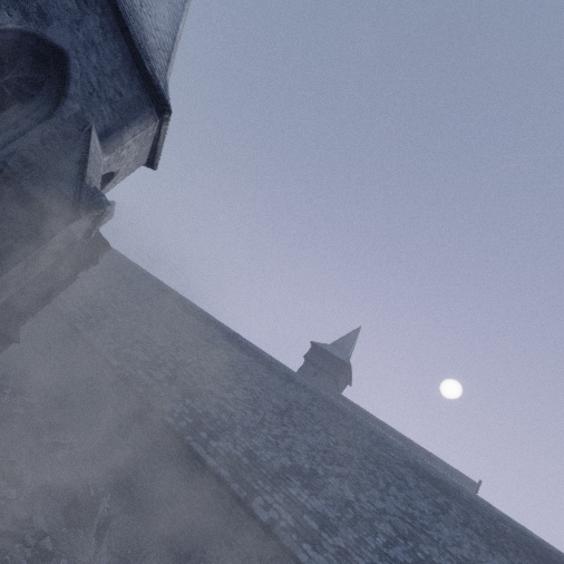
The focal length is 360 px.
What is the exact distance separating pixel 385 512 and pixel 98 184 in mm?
13588

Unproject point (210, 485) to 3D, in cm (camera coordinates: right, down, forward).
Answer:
(-243, 685, 1132)

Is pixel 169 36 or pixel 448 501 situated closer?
pixel 169 36

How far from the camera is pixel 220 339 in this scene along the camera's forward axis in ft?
71.4

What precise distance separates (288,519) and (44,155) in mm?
11477

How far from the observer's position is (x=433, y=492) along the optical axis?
14508 millimetres

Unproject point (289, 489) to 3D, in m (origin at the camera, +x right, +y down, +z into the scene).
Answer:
(0.22, 7.20, 11.83)

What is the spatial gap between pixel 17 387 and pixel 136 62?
430 inches

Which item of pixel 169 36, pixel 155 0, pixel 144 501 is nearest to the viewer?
pixel 155 0

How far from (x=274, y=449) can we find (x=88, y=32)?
43.8 ft

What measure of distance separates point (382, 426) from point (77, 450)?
80.9ft

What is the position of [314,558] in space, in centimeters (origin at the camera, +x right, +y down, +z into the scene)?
(92, 795, 973)

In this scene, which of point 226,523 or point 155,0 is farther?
point 226,523

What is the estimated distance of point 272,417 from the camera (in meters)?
15.5

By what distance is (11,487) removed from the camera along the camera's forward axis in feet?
22.3

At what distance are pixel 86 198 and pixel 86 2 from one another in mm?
2842

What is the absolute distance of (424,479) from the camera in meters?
15.1

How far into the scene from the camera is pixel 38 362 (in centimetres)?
1608

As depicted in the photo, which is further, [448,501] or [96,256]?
[448,501]

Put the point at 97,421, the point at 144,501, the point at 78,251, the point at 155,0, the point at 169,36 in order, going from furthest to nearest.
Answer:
the point at 97,421
the point at 144,501
the point at 78,251
the point at 169,36
the point at 155,0

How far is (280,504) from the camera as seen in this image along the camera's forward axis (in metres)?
11.1

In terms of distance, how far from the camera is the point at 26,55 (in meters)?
5.51

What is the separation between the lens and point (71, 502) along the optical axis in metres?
8.08
